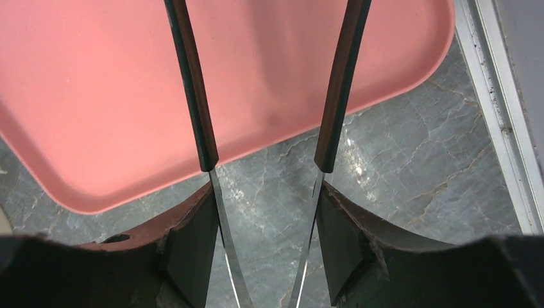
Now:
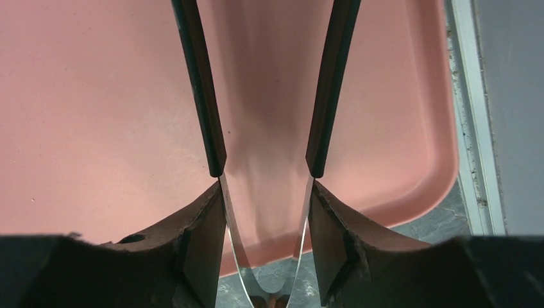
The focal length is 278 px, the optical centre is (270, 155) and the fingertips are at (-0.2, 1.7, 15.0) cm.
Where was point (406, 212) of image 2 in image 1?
[406, 83]
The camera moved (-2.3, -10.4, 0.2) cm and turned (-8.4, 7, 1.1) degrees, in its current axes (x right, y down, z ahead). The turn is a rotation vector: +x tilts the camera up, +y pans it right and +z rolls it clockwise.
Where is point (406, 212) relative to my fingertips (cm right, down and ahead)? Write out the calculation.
In image 1: (406, 83)
Lens distortion: small
Corrected for the turn = (406, 83) rotated by (8.4, -7, -1.1) degrees = (370, 40)
Shift in y = 40 - 212 = -172 px
Pixels from centre = 40 - 155 = -115 px
Depth = (focal length * move down - pixels from centre * move ahead) / shift = (278 * (-10.4) - (-115) * 0.2) / (-172) = (-2891.2 - (-23)) / (-172) = -2868.2 / (-172) = 16.7 cm
Right of the camera = (x - centre x) * depth / focal length = (406 - 270) * 16.7 / 278 = 8.2 cm
Down from the camera = (y - centre y) * depth / focal length = (212 - 155) * 16.7 / 278 = 3.4 cm
Offset = (right, down, depth) - fingertips = (8.2, 3.4, 16.7) - (-0.2, 1.7, 15.0) = (8.4, 1.7, 1.7) cm
Would the fingertips close on that exact spot? no
